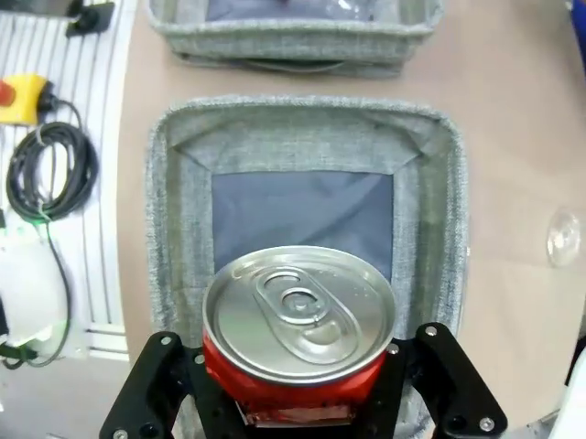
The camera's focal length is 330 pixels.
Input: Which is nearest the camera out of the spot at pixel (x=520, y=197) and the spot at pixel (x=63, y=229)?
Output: The spot at pixel (x=520, y=197) is closest.
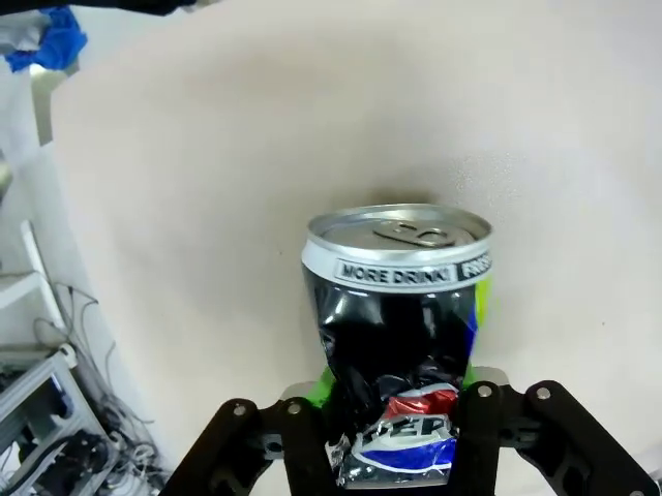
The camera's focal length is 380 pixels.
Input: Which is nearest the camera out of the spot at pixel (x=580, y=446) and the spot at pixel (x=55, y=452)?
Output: The spot at pixel (x=580, y=446) is closest.
